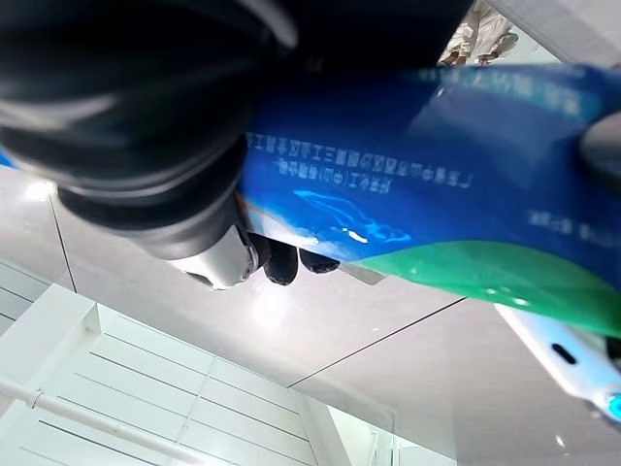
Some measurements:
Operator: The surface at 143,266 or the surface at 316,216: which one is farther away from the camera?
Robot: the surface at 143,266
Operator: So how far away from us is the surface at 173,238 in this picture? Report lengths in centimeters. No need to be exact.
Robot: approx. 8 centimeters
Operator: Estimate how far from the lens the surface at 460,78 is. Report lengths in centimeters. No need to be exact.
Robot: approx. 7 centimeters
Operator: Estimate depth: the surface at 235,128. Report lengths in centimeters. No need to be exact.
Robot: approx. 7 centimeters
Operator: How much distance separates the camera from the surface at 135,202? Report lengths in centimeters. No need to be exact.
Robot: approx. 7 centimeters
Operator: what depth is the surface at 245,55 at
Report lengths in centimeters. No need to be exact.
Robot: approx. 6 centimeters
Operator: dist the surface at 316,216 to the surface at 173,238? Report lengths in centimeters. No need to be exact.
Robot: approx. 4 centimeters
